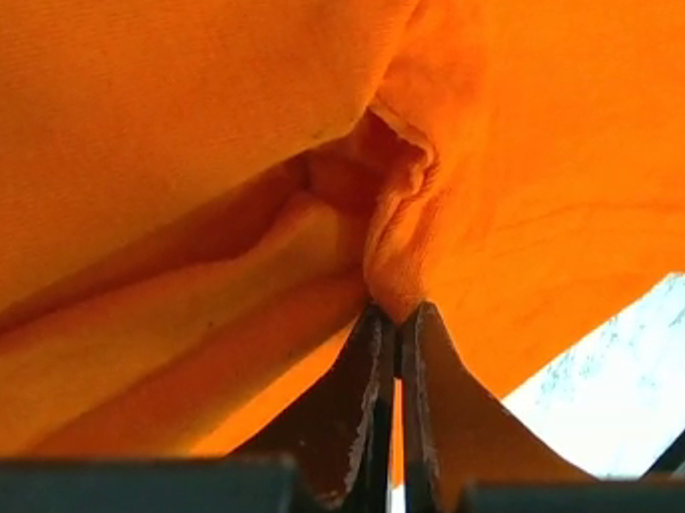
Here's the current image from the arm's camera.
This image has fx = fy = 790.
In which direction and by how much should the end effector translate sideways to align with the orange cloth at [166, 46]? Use centimetres. No need to be exact. Write numbers in words.
Answer: Three centimetres left
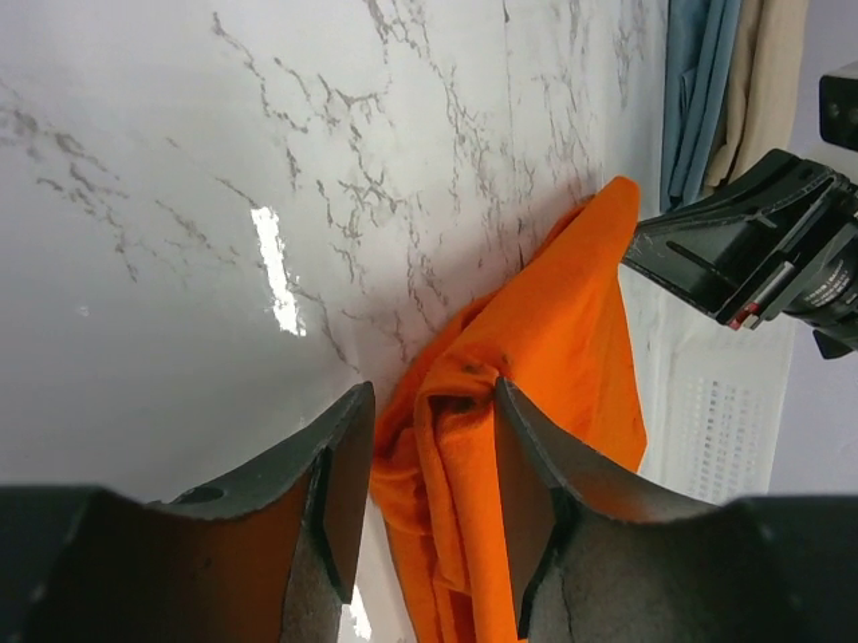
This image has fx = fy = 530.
In which direction and by how much should the end effector translate sideways to align with the orange cloth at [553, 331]? Use centimetres. No need to be exact. Write numbers in words.
Answer: Four centimetres right
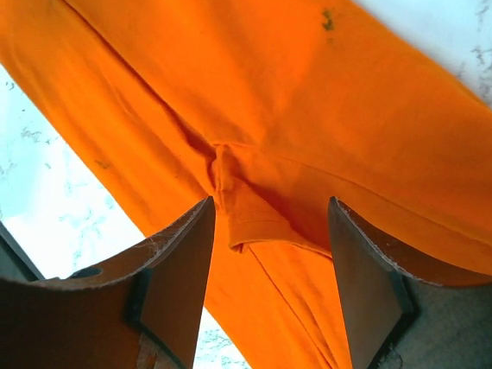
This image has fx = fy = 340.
In which direction and by how much should the end effector translate sideways to align with the orange cloth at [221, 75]? Use centimetres. No need to be exact. Write numbers in words.
Answer: Three centimetres left
